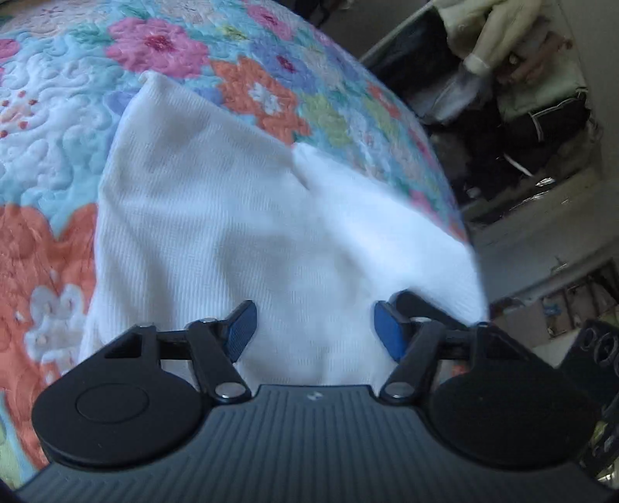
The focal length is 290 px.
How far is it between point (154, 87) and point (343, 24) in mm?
1203

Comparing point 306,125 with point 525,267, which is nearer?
point 306,125

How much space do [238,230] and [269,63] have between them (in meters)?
0.36

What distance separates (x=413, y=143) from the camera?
0.75 m

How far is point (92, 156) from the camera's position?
0.17m

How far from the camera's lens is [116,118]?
0.20 meters

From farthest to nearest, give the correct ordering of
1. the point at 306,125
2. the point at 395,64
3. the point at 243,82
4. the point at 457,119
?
the point at 457,119, the point at 395,64, the point at 306,125, the point at 243,82

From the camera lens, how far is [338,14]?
0.96m

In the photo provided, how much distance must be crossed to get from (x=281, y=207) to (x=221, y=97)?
0.17 m

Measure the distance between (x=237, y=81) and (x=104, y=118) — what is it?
203 mm

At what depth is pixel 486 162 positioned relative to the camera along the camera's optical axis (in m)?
1.53

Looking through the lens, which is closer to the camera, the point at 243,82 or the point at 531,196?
the point at 243,82

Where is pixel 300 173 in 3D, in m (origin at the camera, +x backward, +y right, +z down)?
(-0.290, -0.013, -0.070)

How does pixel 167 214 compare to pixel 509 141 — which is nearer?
pixel 167 214

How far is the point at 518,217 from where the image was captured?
2715 mm

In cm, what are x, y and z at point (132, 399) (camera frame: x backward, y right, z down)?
(-5.1, -4.2, 3.7)

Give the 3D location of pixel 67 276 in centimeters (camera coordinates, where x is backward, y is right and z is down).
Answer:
(-13.3, -15.6, 2.2)

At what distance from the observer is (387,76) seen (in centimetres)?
112.3

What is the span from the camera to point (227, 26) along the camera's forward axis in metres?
0.39

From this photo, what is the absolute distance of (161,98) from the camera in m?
0.19

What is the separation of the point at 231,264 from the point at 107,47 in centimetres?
29.8

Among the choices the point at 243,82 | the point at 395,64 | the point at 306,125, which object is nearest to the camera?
the point at 243,82
